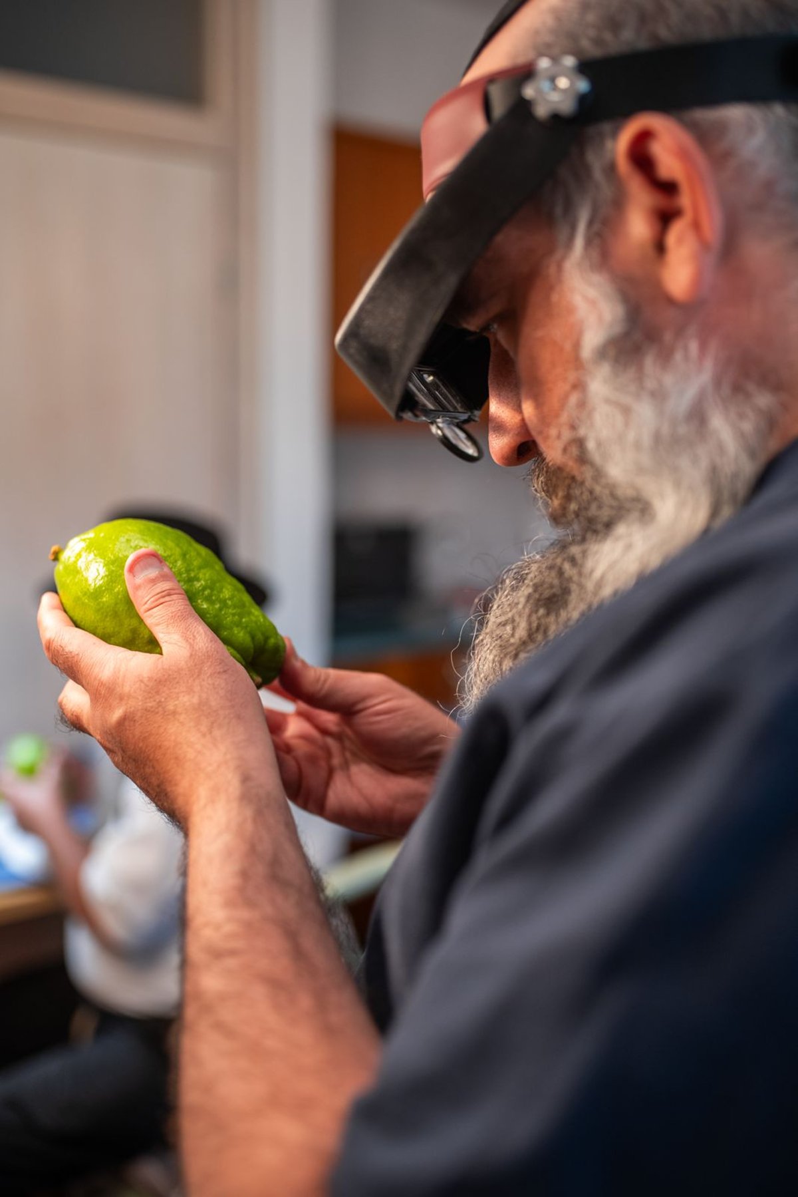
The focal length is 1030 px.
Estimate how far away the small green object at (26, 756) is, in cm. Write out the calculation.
Endpoints: (26, 733), (26, 778)
Real span ≈ 10.5 cm
Apparent span = 778 - 733 = 45 px
Distance from the camera = focal length × real span / apparent span = 1030 × 10.5 / 45 = 240.3 cm
